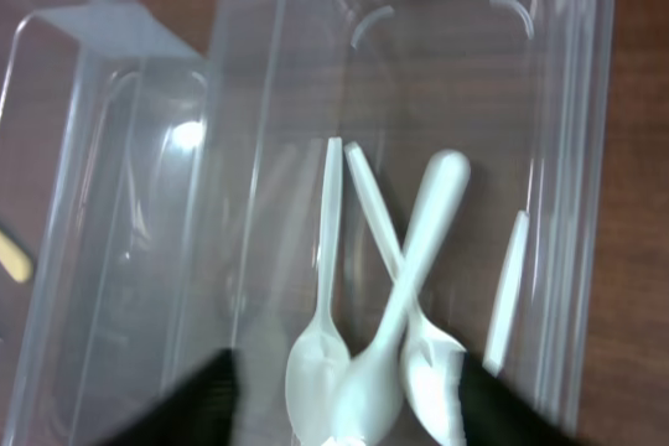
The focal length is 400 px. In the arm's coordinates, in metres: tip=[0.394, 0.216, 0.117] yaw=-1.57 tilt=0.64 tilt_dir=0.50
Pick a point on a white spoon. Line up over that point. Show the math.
White spoon: pixel (319, 359)
Going straight down, the gripper lands at: (426, 316)
Offset right in the picture: about -0.056 m
Offset up in the picture: about -0.025 m
Picture right, in the arm's axes = (cos(yaw), sin(yaw)) = (cos(-1.57), sin(-1.57)) = (0.001, -1.000)
Picture up, in the arm's axes = (-sin(yaw), cos(yaw)) = (1.000, 0.001)
Move = offset right * picture right + offset up * picture up = -0.056 * (0.001, -1.000) + (-0.025) * (1.000, 0.001) = (-0.025, 0.056) m
Goal = tip + move = (0.394, 0.216) + (-0.025, 0.056) = (0.369, 0.272) m
Distance to move = sqrt((-0.025)^2 + 0.056^2) = 0.061 m
Lined up before the move (within 0.02 m)? 0.061 >= 0.02, so no
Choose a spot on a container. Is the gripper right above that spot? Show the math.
Container: pixel (186, 131)
Going straight down, the gripper lands at: (426, 316)
Offset right in the picture: about -0.169 m
Offset up in the picture: about 0.120 m
Picture right, in the arm's axes = (cos(yaw), sin(yaw)) = (cos(-1.57), sin(-1.57)) = (0.001, -1.000)
Picture up, in the arm's axes = (-sin(yaw), cos(yaw)) = (1.000, 0.001)
Move = offset right * picture right + offset up * picture up = -0.169 * (0.001, -1.000) + 0.120 * (1.000, 0.001) = (0.120, 0.169) m
Goal = tip + move = (0.394, 0.216) + (0.120, 0.169) = (0.514, 0.385) m
Distance to move = sqrt(0.120^2 + 0.169^2) = 0.207 m
Lined up (within 0.02 m)? 0.207 >= 0.02, so no
